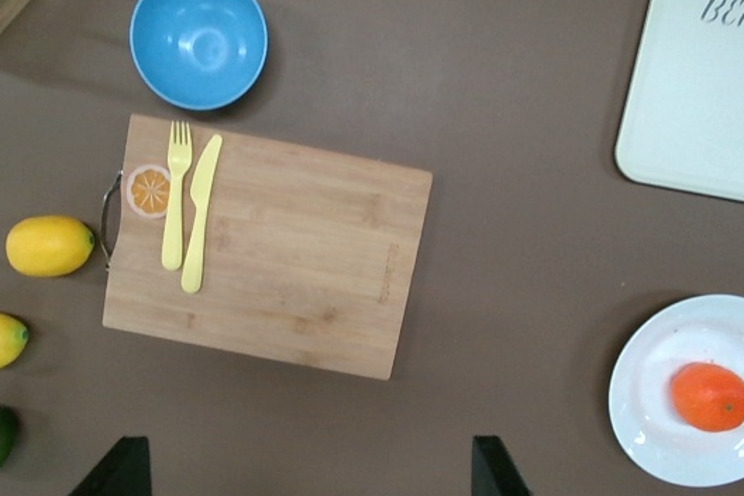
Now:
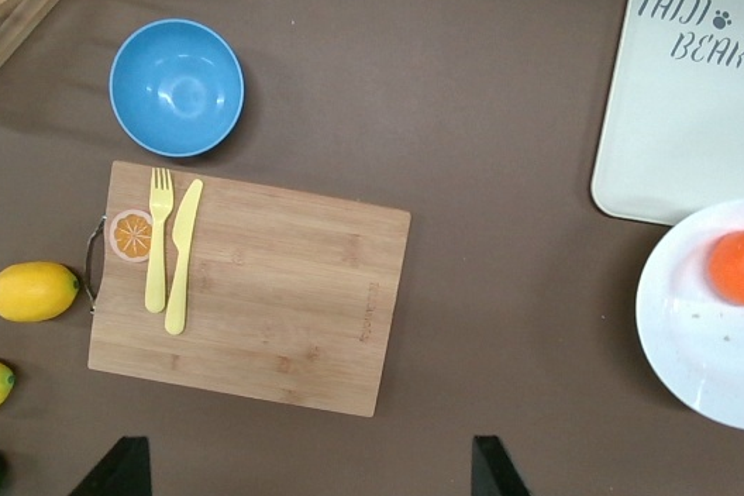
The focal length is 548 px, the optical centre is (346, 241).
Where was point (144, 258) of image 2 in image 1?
[161, 214]
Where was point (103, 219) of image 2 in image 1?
[120, 174]
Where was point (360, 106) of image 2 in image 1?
[383, 64]
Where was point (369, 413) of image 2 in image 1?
[386, 376]
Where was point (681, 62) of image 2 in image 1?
[711, 25]
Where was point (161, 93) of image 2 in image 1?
[181, 44]
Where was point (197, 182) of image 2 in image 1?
[217, 138]
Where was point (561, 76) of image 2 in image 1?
[588, 38]
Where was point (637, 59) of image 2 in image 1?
[667, 22]
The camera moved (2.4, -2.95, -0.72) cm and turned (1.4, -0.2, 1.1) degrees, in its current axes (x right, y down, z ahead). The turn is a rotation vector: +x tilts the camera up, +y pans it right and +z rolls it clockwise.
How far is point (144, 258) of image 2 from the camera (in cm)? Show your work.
Same point in image 1: (161, 214)
Lens distortion: small
Corrected for the turn = (161, 214) rotated by (-1.4, 0.2, -1.1) degrees = (163, 231)
Disparity in y = 231 - 258 = -27 px
Pixels from centre = 231 - 241 = -10 px
Depth = (focal length × move down - pixels from centre × move ahead) / disparity = (548 × (-2.95) - (-10) × (-0.72)) / (-27) = (-1616.6 - 7.2) / (-27) = -1623.8 / (-27) = 60.1 cm
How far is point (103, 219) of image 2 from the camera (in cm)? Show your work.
Same point in image 1: (120, 174)
Lens distortion: small
Corrected for the turn = (120, 174) rotated by (-1.4, 0.2, -1.1) degrees = (122, 192)
Disparity in y = 192 - 219 = -27 px
Pixels from centre = 192 - 241 = -49 px
Depth = (focal length × move down - pixels from centre × move ahead) / disparity = (548 × (-2.95) - (-49) × (-0.72)) / (-27) = (-1616.6 - 35.28) / (-27) = -1651.88 / (-27) = 61.2 cm
